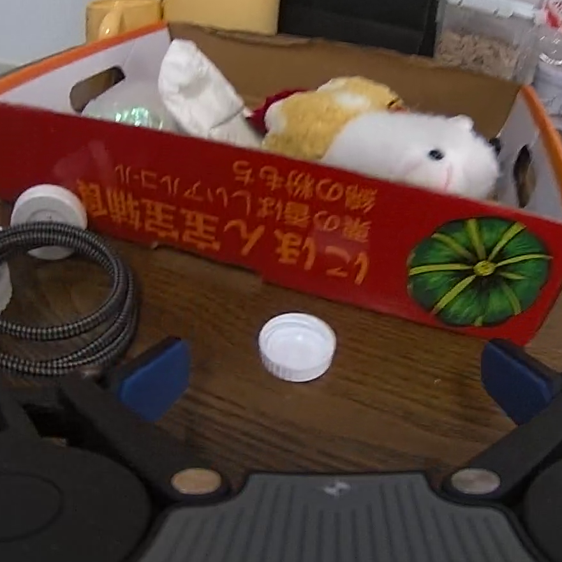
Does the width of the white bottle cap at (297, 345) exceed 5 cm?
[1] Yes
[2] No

[2]

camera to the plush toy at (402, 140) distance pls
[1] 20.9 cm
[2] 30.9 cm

[1]

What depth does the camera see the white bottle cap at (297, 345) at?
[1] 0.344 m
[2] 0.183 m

[2]

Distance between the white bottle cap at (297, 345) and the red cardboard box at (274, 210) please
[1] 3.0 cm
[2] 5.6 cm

[2]

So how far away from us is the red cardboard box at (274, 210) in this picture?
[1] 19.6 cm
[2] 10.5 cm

[1]

